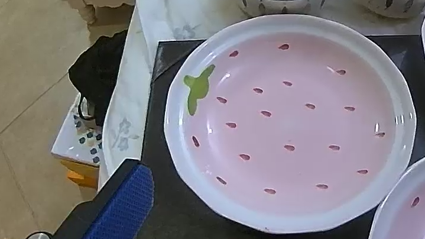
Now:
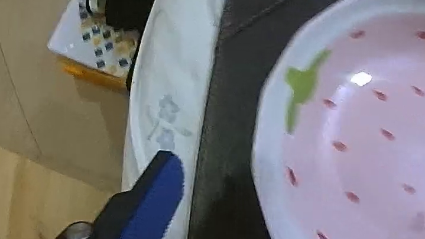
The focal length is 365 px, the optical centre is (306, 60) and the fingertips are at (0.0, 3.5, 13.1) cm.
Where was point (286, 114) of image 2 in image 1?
[187, 104]
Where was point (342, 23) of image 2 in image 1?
[220, 47]
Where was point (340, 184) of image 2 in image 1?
[234, 149]
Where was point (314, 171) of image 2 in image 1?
[212, 141]
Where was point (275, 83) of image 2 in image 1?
[176, 86]
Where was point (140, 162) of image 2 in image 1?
[109, 169]
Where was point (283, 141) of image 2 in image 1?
[186, 121]
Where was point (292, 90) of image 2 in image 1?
[189, 89]
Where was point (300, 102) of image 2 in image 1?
[198, 98]
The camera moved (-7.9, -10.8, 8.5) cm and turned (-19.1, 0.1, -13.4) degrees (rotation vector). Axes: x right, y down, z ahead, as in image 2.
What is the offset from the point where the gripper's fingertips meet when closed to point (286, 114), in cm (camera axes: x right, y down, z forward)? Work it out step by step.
Same point in image 1: (187, 104)
Lens distortion: small
Corrected for the turn = (187, 104) rotated by (19.1, -0.1, 13.4) degrees = (190, -48)
Shift in y = -48 - 114 = -162 px
Pixels from centre = -48 - 60 = -108 px
Depth = (focal length * move down - pixels from centre * move ahead) / shift = (365 * (-10.8) - (-108) * 8.5) / (-162) = (-3942 - (-918)) / (-162) = -3024 / (-162) = 18.7 cm
Right of the camera = (x - centre x) * depth / focal length = (286 - 306) * 18.7 / 365 = -1.0 cm
Down from the camera = (y - centre y) * depth / focal length = (114 - 60) * 18.7 / 365 = 2.8 cm
From the fingertips = (right, down, depth) - fingertips = (-1.0, 2.8, 18.7) - (0.0, 3.5, 13.1) = (-1.0, -0.7, 5.6) cm
Would closing now pinch that exact spot? no
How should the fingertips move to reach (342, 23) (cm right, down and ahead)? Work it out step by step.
Same point in image 1: (220, 47)
Lens distortion: small
Corrected for the turn = (220, 47) rotated by (19.1, -0.1, 13.4) degrees = (233, -102)
Shift in y = -102 - 23 = -125 px
Pixels from centre = -102 - 60 = -162 px
Depth = (focal length * move down - pixels from centre * move ahead) / shift = (365 * (-10.8) - (-162) * 8.5) / (-125) = (-3942 - (-1377)) / (-125) = -2565 / (-125) = 20.5 cm
Right of the camera = (x - centre x) * depth / focal length = (342 - 306) * 20.5 / 365 = 2.0 cm
Down from the camera = (y - centre y) * depth / focal length = (23 - 60) * 20.5 / 365 = -2.1 cm
From the fingertips = (right, down, depth) - fingertips = (2.0, -2.1, 20.5) - (0.0, 3.5, 13.1) = (2.0, -5.6, 7.4) cm
Would closing now pinch that exact spot? no
